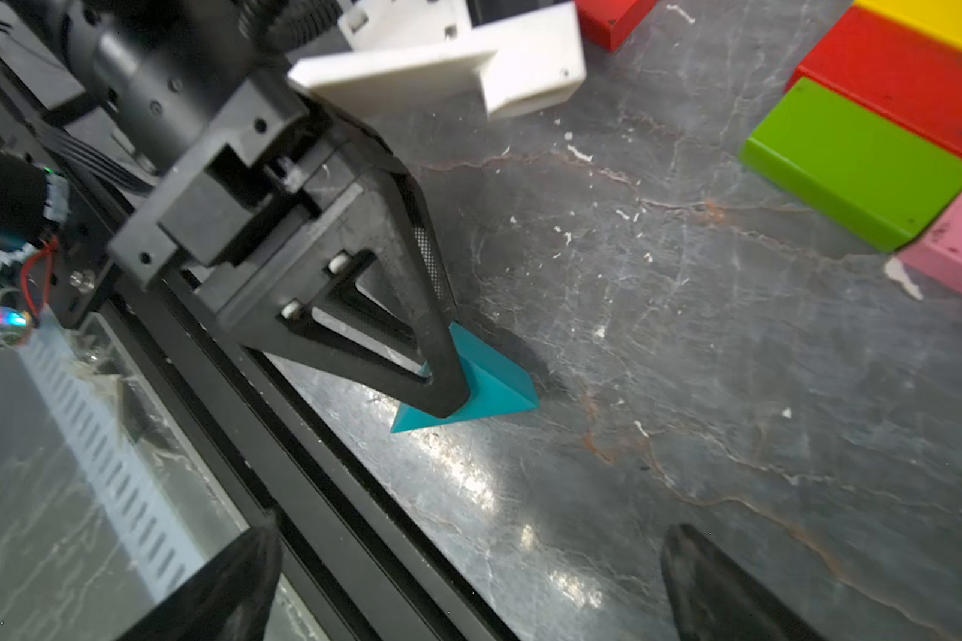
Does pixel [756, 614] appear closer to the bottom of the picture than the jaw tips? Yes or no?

yes

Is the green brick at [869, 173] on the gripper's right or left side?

right

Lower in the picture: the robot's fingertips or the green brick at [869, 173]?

the robot's fingertips

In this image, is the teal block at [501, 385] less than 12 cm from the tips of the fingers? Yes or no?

yes

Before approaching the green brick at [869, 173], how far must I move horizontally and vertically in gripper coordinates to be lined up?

right: 13 cm, then up: 7 cm

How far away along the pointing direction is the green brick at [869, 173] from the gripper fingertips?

about 8 cm

